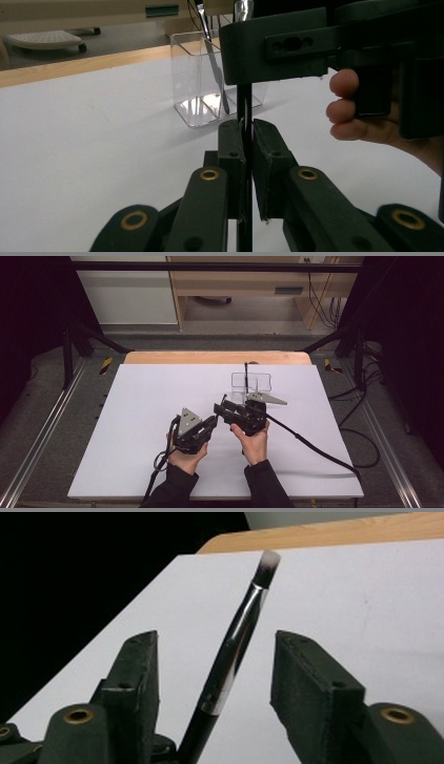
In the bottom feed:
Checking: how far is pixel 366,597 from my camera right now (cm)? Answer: 33.3 cm.
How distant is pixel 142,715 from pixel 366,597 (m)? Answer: 0.304 m.
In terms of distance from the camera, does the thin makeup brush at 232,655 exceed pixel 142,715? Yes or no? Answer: Yes.
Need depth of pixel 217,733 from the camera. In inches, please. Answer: 11.2 in.
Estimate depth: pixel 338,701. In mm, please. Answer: 73 mm.
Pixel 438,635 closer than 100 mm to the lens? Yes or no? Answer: No.
